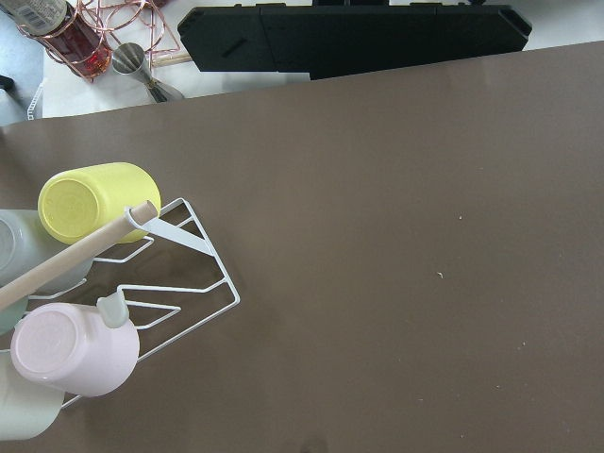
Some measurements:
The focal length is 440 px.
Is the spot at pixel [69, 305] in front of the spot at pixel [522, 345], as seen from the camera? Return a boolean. True
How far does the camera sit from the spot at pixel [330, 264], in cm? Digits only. 46.2
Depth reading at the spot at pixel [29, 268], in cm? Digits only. 33.5
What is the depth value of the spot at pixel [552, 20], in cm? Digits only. 59.5
